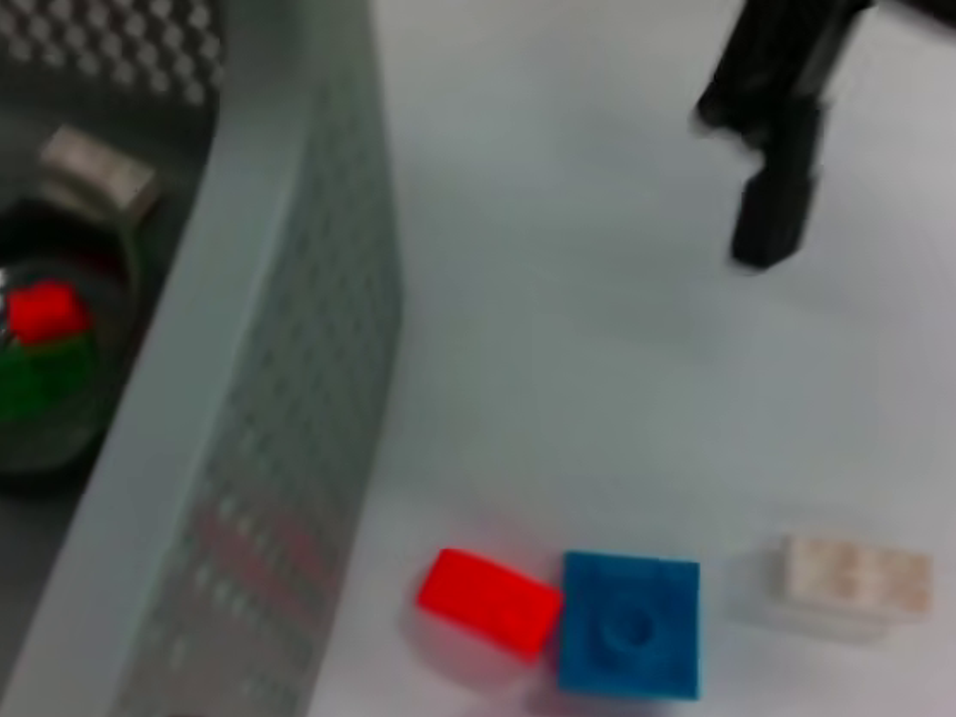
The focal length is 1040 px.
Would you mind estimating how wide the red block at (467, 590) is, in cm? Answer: approx. 1.6 cm
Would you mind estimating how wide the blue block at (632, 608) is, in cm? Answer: approx. 3.1 cm
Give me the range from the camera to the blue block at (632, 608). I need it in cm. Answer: approx. 24.7 cm
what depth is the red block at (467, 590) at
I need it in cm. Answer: approx. 24.6 cm
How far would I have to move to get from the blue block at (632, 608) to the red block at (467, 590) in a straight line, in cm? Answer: approx. 3.9 cm
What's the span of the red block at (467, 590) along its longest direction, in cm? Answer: approx. 3.2 cm
